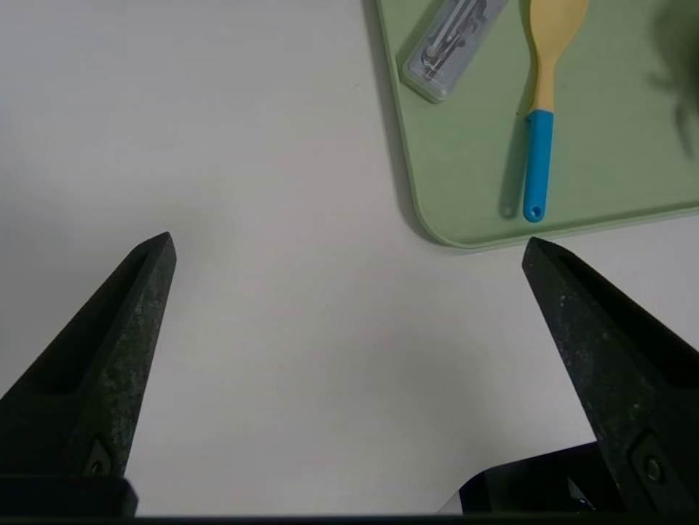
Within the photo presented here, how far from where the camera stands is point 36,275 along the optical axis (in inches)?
10.12

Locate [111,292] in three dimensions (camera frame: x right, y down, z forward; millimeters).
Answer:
(-50, 6, 94)

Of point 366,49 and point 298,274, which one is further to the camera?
point 366,49

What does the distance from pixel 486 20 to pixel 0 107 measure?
309mm

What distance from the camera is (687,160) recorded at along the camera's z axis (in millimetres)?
357

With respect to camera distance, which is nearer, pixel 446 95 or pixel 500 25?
pixel 446 95

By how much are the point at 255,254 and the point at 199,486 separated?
0.141 metres

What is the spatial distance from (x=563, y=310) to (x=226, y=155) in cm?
22.8

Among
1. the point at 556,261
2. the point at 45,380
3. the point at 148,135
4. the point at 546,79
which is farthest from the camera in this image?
the point at 546,79

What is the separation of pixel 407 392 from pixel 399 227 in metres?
0.105

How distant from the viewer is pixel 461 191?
31.7cm

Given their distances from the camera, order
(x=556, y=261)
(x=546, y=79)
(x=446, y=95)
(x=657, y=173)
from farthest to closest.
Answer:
(x=657, y=173)
(x=546, y=79)
(x=446, y=95)
(x=556, y=261)

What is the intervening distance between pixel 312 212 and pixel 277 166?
36 mm

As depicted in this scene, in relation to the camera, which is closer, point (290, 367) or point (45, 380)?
point (45, 380)

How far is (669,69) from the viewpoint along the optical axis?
360 mm

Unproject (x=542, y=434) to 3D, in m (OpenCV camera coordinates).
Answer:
(0.127, 0.114, 0.319)

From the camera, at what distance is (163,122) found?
279 mm

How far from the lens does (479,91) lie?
0.324 meters

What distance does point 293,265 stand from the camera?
0.290m

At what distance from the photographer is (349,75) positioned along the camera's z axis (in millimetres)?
307

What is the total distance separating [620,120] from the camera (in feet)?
1.140

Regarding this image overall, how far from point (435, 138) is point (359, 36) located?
0.084 meters

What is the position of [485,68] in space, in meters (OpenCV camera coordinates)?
(0.092, -0.131, 0.327)
